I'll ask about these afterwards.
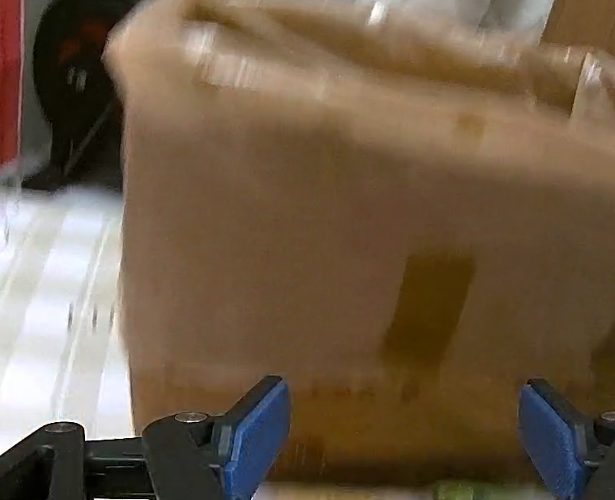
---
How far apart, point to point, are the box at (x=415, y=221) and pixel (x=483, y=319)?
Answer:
5.9 centimeters.
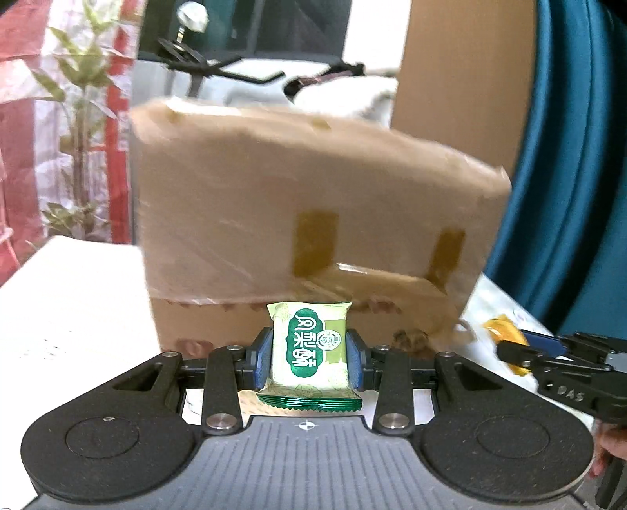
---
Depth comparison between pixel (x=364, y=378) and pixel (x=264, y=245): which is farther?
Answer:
Pixel (x=264, y=245).
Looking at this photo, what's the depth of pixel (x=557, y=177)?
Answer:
45.1 centimeters.
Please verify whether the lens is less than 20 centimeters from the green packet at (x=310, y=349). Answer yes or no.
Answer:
Yes.
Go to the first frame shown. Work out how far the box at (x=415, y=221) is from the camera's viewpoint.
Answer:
20.6 centimeters.
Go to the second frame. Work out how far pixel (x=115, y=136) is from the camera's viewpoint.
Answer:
78.1 centimeters.
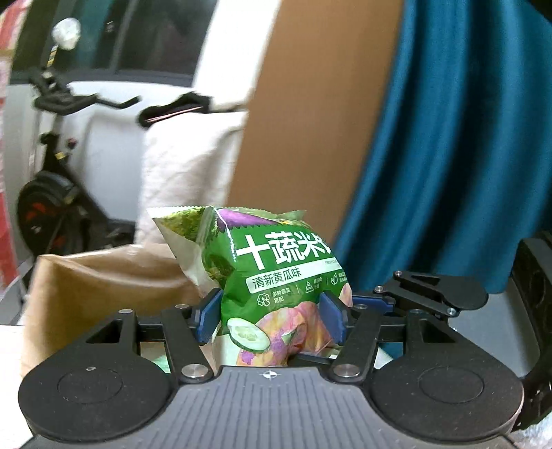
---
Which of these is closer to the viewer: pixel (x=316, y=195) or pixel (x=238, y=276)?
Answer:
Pixel (x=238, y=276).
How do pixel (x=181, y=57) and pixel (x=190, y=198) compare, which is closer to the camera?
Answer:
Pixel (x=190, y=198).
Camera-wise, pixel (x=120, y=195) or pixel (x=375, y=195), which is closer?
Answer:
Pixel (x=375, y=195).
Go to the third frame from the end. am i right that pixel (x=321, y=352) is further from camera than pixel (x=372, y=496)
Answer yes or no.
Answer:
No.
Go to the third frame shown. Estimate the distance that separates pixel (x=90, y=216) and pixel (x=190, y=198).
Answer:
54.2 centimeters.
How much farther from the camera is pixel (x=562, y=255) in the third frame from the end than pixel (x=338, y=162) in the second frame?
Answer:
3.9 centimeters.
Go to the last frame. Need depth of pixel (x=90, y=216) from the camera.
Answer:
88.8 centimeters.
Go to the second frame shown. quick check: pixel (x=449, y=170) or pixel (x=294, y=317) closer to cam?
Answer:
Pixel (x=294, y=317).
